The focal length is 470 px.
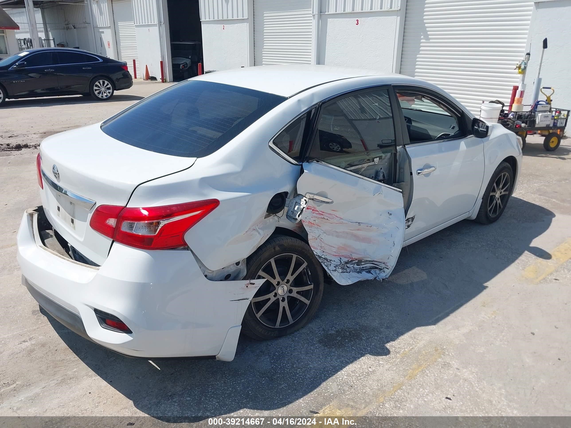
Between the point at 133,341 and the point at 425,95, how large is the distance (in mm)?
3081

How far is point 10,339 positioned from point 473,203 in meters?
4.24

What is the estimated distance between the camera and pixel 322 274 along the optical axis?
332cm

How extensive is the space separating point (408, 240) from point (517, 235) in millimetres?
1766

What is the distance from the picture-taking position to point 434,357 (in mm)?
3098

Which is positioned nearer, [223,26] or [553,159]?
[553,159]

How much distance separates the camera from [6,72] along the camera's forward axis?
1270cm

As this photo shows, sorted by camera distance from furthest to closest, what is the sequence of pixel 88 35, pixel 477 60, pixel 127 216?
pixel 88 35 > pixel 477 60 > pixel 127 216

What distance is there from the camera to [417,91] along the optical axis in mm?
3949

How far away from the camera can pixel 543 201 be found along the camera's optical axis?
612 cm

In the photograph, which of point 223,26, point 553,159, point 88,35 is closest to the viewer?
point 553,159

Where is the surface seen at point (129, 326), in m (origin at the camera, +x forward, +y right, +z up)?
(2.39, -0.80, -0.58)

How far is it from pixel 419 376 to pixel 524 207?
382 cm

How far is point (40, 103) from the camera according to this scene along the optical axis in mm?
14195

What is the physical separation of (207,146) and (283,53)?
1454cm

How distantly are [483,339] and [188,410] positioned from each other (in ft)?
6.81

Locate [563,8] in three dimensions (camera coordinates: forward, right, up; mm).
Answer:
(9016, 5369, 3980)

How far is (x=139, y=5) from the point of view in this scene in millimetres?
21031

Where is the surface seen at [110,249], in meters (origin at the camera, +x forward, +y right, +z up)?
(2.46, -0.92, -0.19)

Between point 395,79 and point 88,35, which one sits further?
point 88,35

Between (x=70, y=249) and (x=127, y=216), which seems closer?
(x=127, y=216)

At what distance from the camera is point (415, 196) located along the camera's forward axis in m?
3.80

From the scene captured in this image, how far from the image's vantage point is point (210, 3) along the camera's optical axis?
61.9 feet
